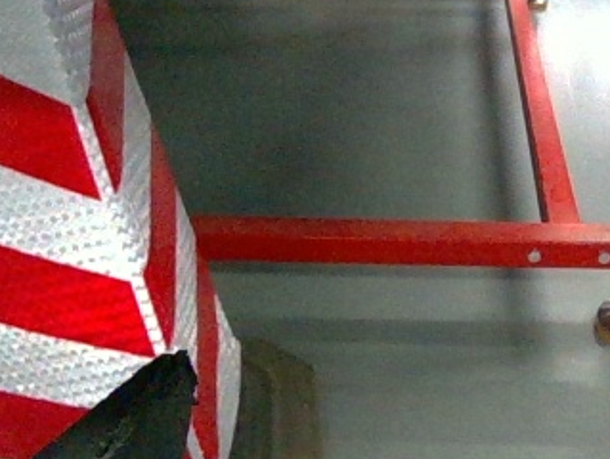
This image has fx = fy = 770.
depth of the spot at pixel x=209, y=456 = 65.7 centimeters
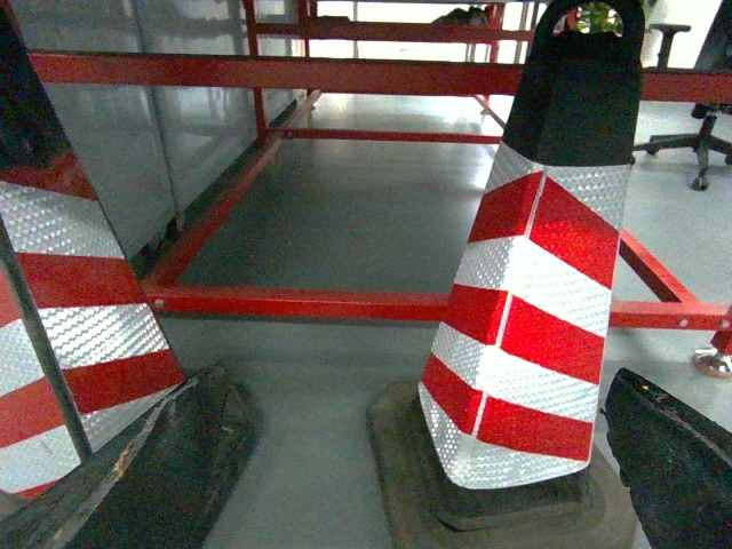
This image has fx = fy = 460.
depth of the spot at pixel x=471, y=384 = 54.7 centimeters
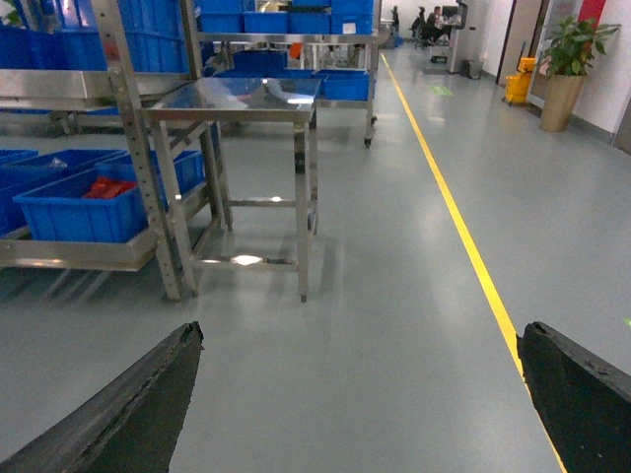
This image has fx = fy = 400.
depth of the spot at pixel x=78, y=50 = 148.1 centimeters
